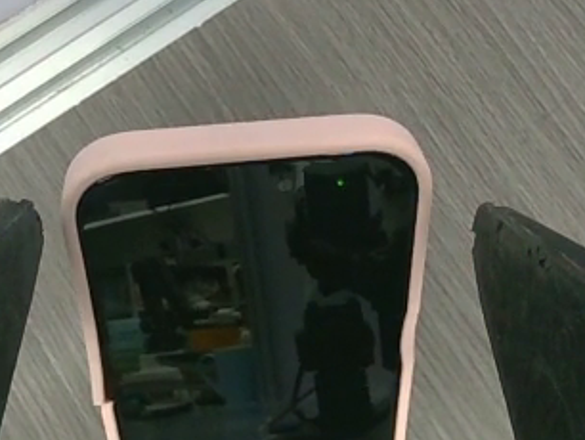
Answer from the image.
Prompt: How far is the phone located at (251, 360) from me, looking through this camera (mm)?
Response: 175 mm

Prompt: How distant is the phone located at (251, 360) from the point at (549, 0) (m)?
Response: 0.235 m

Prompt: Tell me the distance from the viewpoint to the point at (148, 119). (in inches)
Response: 12.4 in

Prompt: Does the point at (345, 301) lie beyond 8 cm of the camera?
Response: yep

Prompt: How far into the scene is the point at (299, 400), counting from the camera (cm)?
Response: 18.6 cm

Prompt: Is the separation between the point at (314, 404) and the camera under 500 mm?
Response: yep

